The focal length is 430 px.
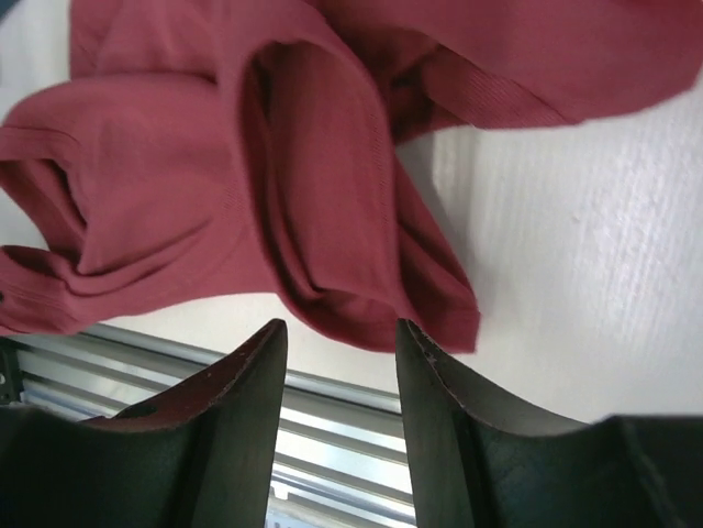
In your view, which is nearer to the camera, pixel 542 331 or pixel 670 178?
pixel 670 178

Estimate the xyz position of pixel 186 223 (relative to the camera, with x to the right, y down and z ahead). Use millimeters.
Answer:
(-98, -26, 254)

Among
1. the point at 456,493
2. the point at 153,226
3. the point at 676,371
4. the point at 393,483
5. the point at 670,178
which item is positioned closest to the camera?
the point at 456,493

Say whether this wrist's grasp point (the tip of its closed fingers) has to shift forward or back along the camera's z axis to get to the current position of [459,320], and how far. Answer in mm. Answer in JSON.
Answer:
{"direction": "forward", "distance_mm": 62}

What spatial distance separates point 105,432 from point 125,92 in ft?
0.784

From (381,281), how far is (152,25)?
0.570ft

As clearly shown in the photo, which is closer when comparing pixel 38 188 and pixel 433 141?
pixel 433 141

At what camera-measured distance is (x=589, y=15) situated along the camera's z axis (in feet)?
0.476

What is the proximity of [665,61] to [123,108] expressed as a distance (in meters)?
0.254

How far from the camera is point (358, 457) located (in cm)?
28.4

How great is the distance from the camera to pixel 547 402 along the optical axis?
0.228 m

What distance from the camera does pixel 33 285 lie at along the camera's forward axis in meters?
0.293

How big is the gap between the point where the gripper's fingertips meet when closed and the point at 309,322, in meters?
0.087

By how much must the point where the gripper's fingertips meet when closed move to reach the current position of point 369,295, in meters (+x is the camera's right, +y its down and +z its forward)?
(0.013, -0.006, 0.070)

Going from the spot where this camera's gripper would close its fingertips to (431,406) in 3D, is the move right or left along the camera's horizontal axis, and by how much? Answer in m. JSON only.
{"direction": "right", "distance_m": 0.020}

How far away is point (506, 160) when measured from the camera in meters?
0.202

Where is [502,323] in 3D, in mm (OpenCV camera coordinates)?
(79, 29, 225)

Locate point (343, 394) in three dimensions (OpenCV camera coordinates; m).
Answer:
(-0.005, 0.081, 0.276)

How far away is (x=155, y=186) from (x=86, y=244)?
73mm

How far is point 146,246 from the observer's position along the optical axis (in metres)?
0.271

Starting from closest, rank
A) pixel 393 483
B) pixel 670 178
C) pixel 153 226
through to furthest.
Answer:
1. pixel 670 178
2. pixel 153 226
3. pixel 393 483

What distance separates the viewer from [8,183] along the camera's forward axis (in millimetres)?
286

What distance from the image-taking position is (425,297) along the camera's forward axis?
213mm

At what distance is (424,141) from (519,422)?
0.172 metres

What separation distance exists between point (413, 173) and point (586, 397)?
0.146 m

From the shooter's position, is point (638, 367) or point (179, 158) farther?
point (179, 158)

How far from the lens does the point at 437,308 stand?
212 mm
